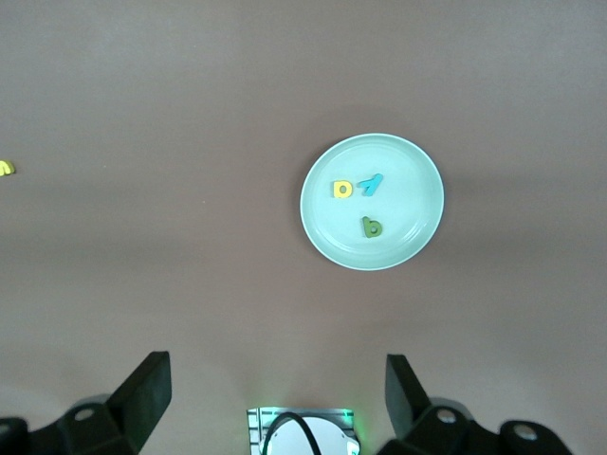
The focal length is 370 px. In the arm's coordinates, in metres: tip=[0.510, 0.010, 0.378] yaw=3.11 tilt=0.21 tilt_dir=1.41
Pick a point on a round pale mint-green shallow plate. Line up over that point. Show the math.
Round pale mint-green shallow plate: pixel (372, 229)
Spot straight below the gripper: (302, 189)
Error right in the picture ≈ 0.100 m
Error up in the picture ≈ -0.065 m
Picture right, in the arm's axes = (cos(yaw), sin(yaw)) = (cos(3.11), sin(3.11)) = (-1.000, 0.032)
Picture up, in the arm's axes = (-sin(yaw), cos(yaw)) = (-0.032, -1.000)
Move = error right × picture right + error up × picture up = 0.100 × (-1.000, 0.032) + (-0.065) × (-0.032, -1.000) = (-0.098, 0.068) m
Goal = tip + move = (0.510, 0.010) + (-0.098, 0.068) = (0.412, 0.078) m
Length of the move = √((-0.098)² + 0.068²) = 0.119 m
Lined up before moving (within 0.02 m)? 0.119 ≥ 0.02, so no
